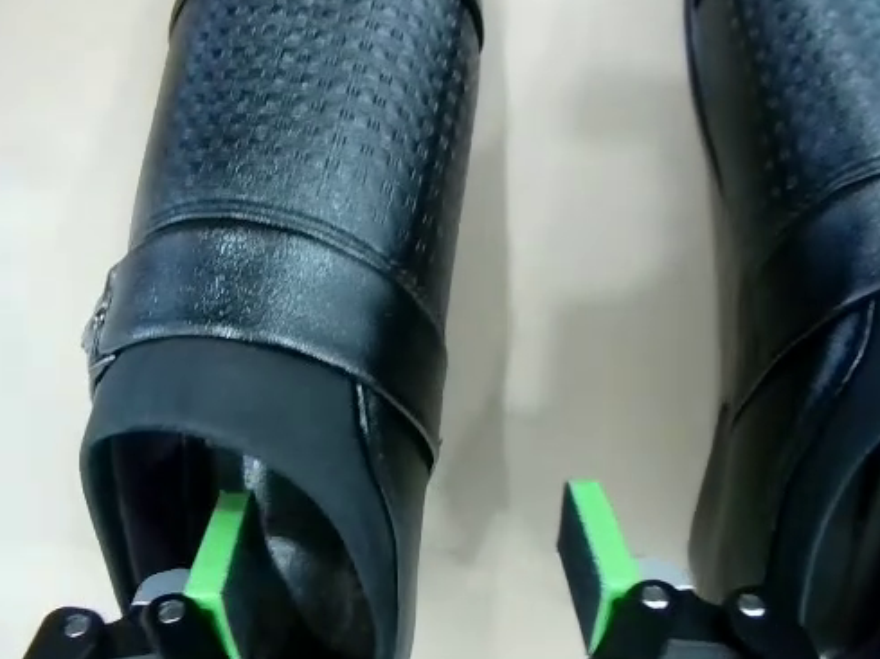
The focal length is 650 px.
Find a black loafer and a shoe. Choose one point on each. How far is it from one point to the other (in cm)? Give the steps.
Black loafer: at (835, 110), depth ≈ 10.8 cm
Shoe: at (267, 335), depth ≈ 11.2 cm
Offset in the image plane ≈ 12.1 cm
Depth offset = 11.2 - 10.8 = 0.4 cm
Straight-line distance = √(offset in the image plane² + depth offset²) = √(12.1² + 0.4²) = 12.1 cm
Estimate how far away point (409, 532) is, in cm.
11.6
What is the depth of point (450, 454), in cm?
19.9
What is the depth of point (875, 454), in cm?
14.5
